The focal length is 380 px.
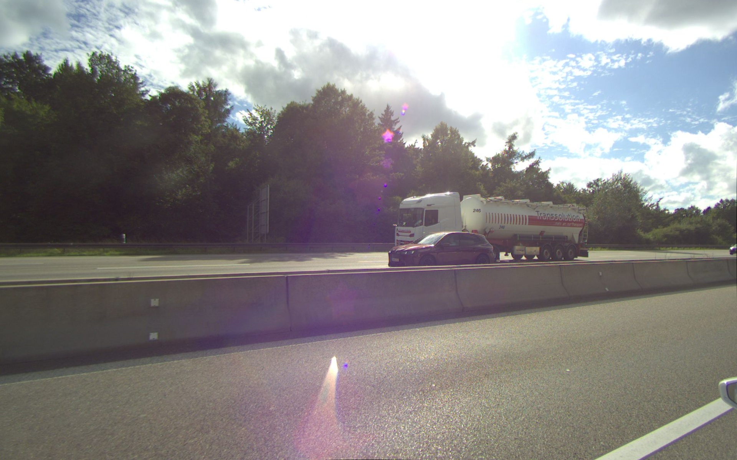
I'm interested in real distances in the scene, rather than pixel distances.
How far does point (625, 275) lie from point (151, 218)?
43.6 meters

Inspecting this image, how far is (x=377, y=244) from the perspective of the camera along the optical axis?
34.9 meters

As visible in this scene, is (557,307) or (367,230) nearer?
(557,307)

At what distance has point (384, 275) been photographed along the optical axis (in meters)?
6.87

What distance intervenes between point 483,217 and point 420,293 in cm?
1614

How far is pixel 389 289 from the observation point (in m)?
6.87

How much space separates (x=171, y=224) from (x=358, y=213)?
1884 centimetres

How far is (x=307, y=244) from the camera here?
34.5 meters

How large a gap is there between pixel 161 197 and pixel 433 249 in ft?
112

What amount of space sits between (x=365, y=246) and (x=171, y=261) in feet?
61.5

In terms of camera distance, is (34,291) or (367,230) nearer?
(34,291)

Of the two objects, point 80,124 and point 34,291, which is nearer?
point 34,291

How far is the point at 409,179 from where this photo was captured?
53243 mm

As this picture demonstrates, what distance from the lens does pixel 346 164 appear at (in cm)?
4448

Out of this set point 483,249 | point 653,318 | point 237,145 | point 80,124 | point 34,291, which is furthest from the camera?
point 237,145

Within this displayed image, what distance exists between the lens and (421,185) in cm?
5145

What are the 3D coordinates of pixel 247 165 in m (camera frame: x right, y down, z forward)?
(-17.16, -9.02, 52.36)

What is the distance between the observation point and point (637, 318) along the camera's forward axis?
273 inches

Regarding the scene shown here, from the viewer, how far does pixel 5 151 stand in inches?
1417

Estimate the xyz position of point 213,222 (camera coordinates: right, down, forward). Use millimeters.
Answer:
(-18172, -1182, 43592)

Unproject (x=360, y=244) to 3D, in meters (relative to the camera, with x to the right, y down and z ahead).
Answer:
(-0.97, 1.01, 34.65)

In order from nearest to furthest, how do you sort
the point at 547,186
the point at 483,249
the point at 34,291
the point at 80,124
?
the point at 34,291, the point at 483,249, the point at 80,124, the point at 547,186

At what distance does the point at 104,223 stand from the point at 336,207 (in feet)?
74.3
